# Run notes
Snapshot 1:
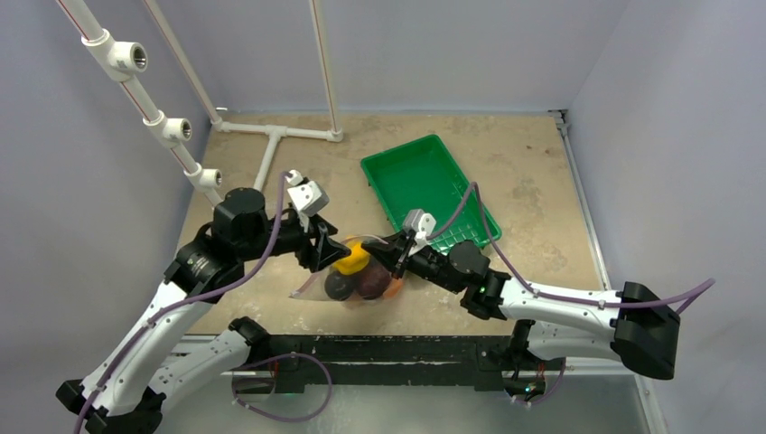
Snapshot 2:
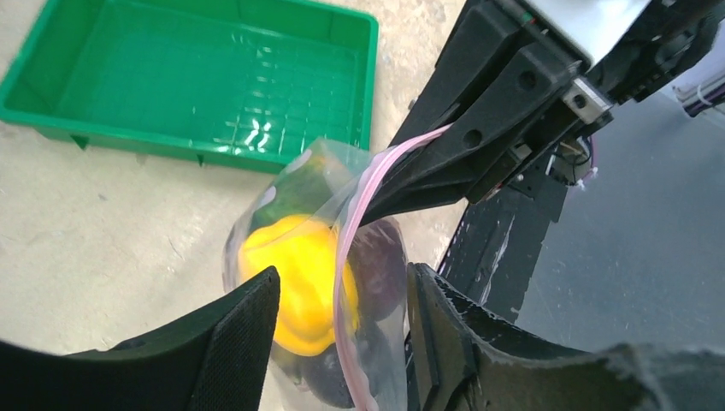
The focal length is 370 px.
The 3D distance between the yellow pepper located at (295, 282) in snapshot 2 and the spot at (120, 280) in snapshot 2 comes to 27.2 cm.
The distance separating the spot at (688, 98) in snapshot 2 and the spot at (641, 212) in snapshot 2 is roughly 28.1 cm.
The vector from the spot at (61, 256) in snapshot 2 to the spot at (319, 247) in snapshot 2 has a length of 32.7 cm.
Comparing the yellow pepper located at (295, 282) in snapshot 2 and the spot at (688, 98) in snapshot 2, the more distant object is the spot at (688, 98) in snapshot 2.
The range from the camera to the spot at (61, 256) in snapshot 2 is 36.8 cm.
